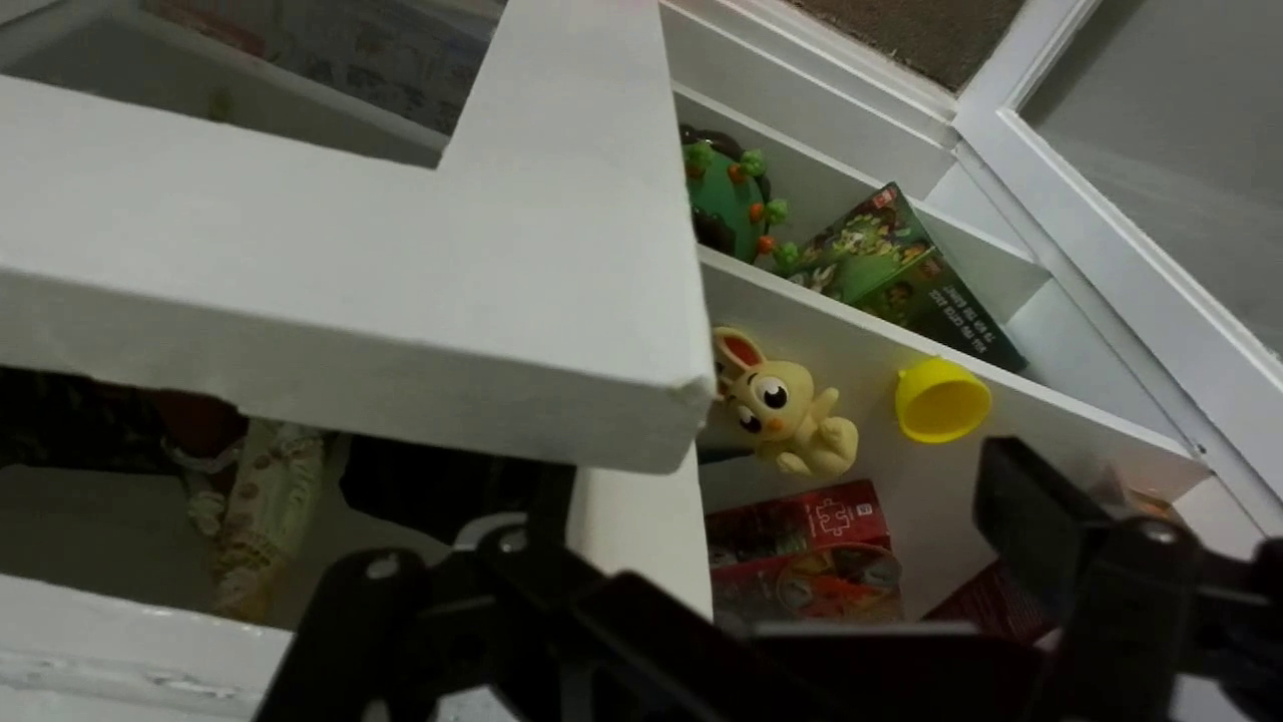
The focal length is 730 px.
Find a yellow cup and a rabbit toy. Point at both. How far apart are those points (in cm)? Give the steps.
Yellow cup: pixel (940, 402), depth ≈ 49.3 cm
Rabbit toy: pixel (787, 412), depth ≈ 46.6 cm
Difference across the image ≈ 10.8 cm
Depth difference = 49.3 - 46.6 = 2.7 cm
Total distance = √(difference across the image² + depth difference²) = √(10.8² + 2.7²) = 11.1 cm
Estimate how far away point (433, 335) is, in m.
0.123
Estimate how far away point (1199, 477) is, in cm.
59.0
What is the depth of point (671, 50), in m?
0.930
